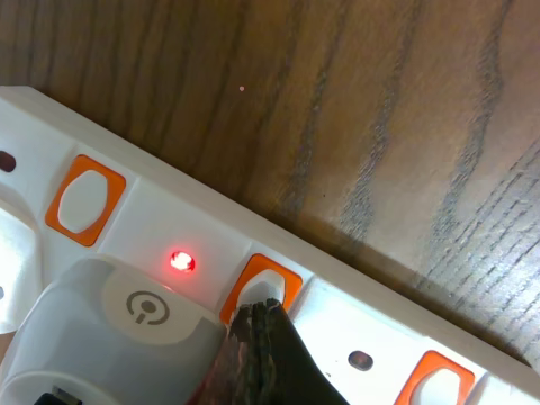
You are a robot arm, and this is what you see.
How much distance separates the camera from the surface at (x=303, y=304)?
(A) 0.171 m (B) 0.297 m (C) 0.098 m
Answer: C
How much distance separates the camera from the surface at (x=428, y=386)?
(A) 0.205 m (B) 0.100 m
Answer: B
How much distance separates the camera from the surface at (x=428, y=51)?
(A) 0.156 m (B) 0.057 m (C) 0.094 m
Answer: C
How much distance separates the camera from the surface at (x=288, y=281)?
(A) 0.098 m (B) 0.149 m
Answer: A
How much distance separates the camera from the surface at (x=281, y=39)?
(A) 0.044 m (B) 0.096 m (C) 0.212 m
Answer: B
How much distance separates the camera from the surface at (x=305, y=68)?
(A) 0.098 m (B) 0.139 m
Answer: A
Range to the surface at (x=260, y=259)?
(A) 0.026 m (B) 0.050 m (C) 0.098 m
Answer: C
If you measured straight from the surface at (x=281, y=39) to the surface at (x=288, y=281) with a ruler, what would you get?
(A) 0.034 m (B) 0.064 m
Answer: B
